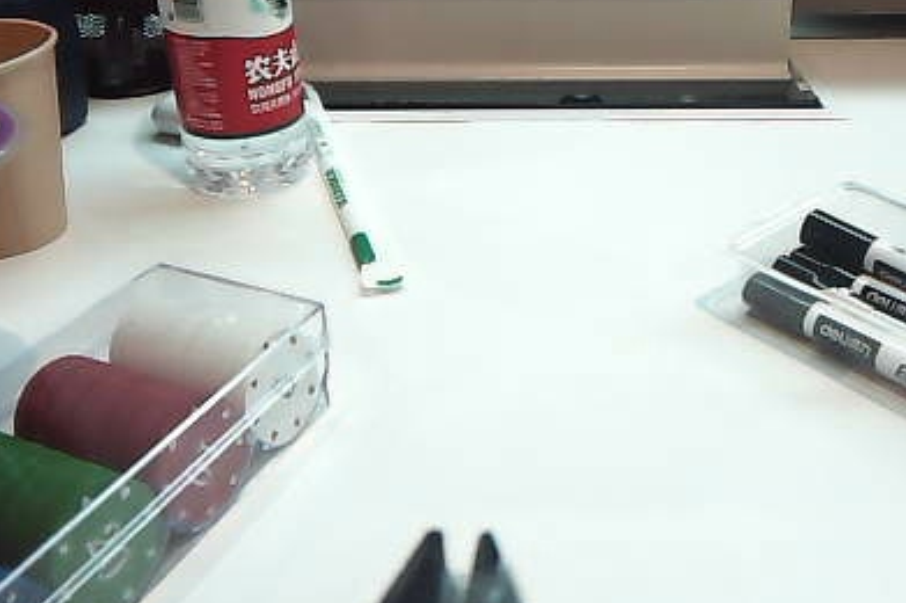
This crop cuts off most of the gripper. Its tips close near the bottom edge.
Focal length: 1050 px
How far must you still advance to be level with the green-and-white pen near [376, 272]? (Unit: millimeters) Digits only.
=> 310
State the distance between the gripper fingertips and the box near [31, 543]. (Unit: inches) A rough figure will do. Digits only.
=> 9
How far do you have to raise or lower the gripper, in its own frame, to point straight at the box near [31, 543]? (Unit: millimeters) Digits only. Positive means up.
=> -146
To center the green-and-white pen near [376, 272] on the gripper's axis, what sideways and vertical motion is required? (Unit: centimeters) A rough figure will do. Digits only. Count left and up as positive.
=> 7, -19
